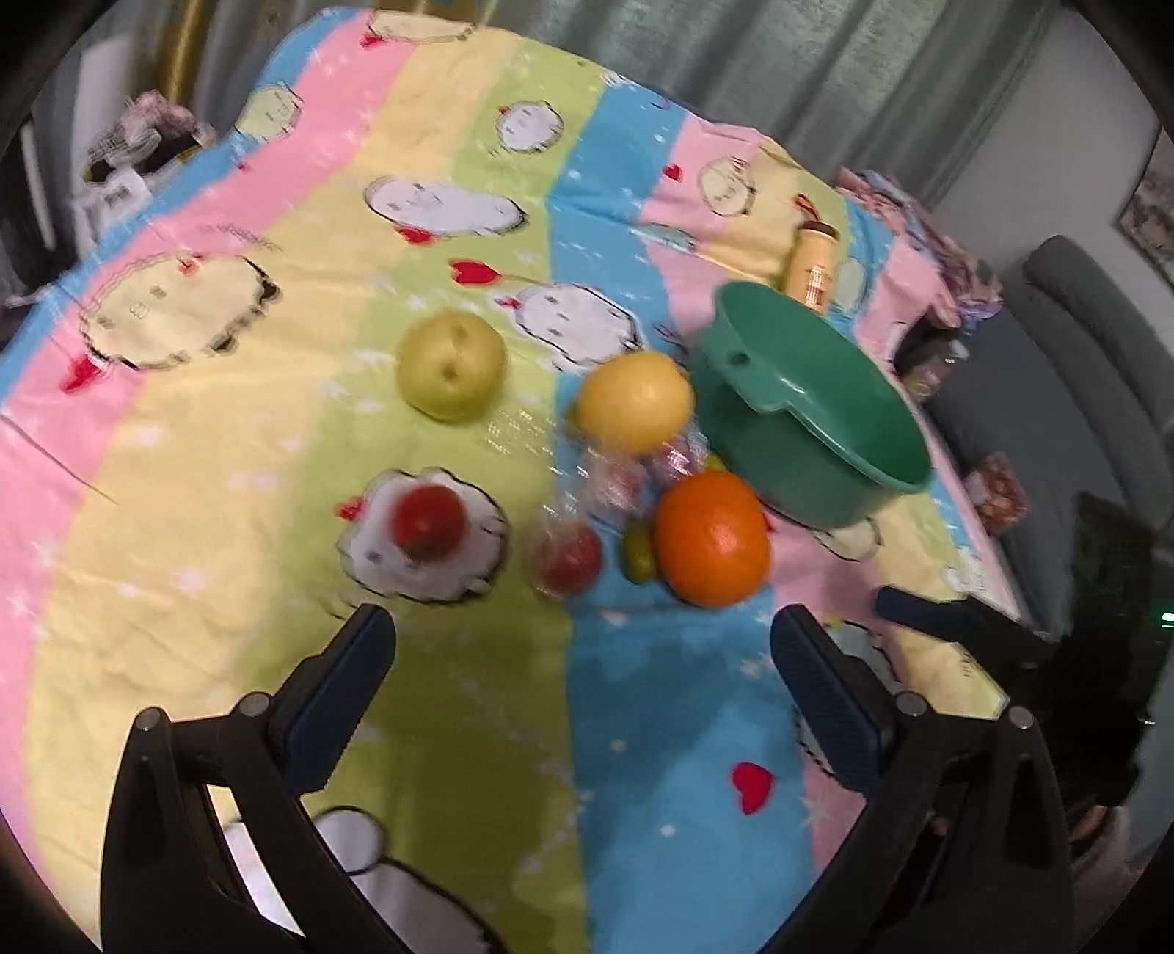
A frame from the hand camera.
1. Which side of the photo is the green bowl at (x=776, y=356) on, right or left?
right
2. Would a gripper starting at the right edge of the image have more or less risk of hitting the green bowl at (x=776, y=356) than one at the left edge?
more
